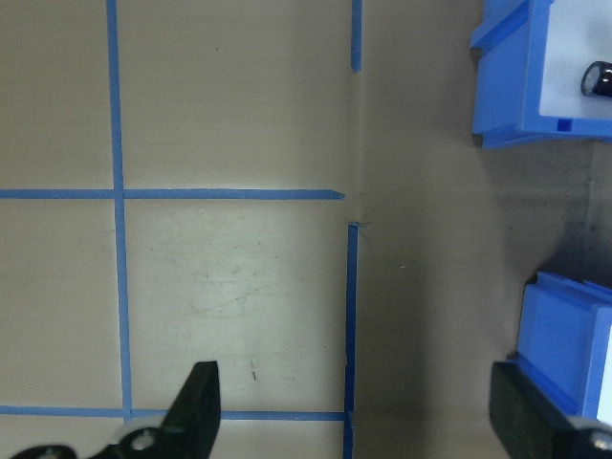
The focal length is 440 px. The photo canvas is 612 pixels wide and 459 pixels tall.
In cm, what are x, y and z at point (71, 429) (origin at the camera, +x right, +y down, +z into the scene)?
(-25.6, 21.4, 47.2)

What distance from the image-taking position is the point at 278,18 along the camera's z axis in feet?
1.37

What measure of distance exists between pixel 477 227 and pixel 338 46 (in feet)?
0.72

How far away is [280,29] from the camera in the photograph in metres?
0.42

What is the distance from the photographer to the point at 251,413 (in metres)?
0.46

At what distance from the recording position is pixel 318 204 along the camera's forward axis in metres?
0.44

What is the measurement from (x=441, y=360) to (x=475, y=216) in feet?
0.49

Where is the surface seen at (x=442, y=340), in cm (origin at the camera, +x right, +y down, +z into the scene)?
(13.4, 11.3, 44.9)

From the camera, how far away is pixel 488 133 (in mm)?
398

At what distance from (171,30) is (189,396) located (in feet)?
1.30

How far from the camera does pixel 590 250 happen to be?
1.424 feet

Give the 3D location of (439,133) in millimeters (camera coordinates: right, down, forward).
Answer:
(124, -93, 426)

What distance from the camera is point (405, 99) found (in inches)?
16.67

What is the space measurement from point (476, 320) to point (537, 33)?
0.27m

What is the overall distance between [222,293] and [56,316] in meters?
0.17

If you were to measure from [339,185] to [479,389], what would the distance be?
0.25m

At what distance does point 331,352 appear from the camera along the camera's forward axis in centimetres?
45.4

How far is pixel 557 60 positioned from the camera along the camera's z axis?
39.5 centimetres
